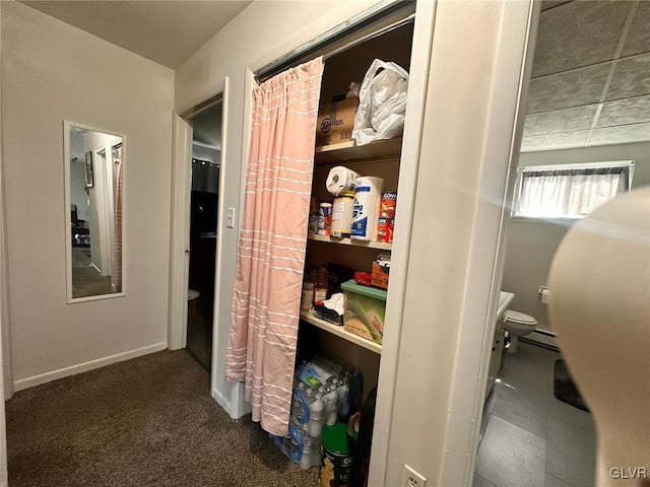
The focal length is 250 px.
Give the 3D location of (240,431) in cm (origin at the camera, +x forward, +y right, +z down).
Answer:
(144, -49, 108)

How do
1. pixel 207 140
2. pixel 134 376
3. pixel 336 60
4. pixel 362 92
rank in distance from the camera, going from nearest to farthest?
pixel 362 92
pixel 336 60
pixel 134 376
pixel 207 140

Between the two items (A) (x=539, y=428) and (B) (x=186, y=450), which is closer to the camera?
(A) (x=539, y=428)

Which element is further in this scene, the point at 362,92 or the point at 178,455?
the point at 178,455

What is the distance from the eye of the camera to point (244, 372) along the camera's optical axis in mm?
1363

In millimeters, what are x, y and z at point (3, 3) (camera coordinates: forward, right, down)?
(1421, -1811, -1353)

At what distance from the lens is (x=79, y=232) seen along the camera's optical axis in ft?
5.94

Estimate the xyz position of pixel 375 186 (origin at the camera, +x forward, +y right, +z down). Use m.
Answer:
(0.99, 0.20, -0.22)

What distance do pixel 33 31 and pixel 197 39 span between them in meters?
0.93

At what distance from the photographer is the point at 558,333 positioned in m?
0.44

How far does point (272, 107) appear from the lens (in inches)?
47.3

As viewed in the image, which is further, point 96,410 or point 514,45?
point 96,410

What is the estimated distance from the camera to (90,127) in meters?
1.75

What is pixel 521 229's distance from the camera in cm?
61

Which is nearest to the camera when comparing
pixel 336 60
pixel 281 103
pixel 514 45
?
pixel 514 45

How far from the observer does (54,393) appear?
5.36ft

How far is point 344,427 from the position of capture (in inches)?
48.6

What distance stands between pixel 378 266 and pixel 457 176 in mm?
429

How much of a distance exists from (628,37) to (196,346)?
2.96m

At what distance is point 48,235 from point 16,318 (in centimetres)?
55

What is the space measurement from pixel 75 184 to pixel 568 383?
263 cm

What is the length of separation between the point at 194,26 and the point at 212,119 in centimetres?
134

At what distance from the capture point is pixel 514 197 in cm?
63
